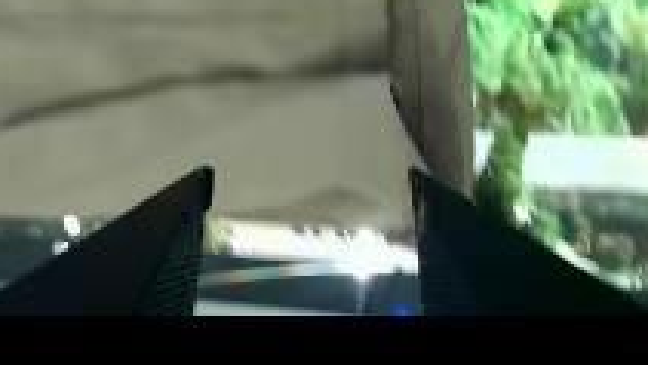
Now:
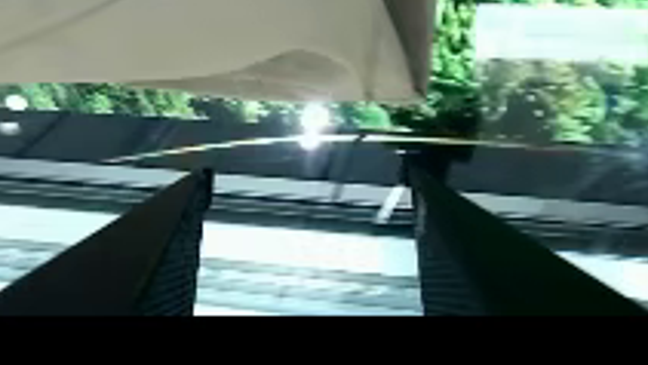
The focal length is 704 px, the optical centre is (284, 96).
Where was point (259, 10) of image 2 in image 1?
[306, 148]
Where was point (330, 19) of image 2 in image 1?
[371, 156]
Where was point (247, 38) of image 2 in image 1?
[294, 173]
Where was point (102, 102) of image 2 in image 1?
hidden
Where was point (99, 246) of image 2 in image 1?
on the gripper
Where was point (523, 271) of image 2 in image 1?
on the gripper
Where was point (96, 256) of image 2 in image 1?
on the gripper
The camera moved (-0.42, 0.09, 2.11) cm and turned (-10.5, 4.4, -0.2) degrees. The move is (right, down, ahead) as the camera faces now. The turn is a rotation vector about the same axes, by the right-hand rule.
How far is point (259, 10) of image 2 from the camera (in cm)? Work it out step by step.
Same point in image 1: (306, 148)
Lens distortion: small
Without the rotation = (306, 148) rotated by (10.5, -4.4, 0.2) degrees = (252, 18)
Parallax in y = 18 - 10 = 8 px, too small to triangulate
Depth by eye ≈ 29.1 cm
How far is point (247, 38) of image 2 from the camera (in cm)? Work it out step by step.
Same point in image 1: (294, 173)
Lens distortion: small
Without the rotation = (294, 173) rotated by (10.5, -4.4, 0.2) degrees = (240, 43)
Parallax in x = 240 - 247 = -7 px, too small to triangulate
Depth by eye ≈ 30.0 cm
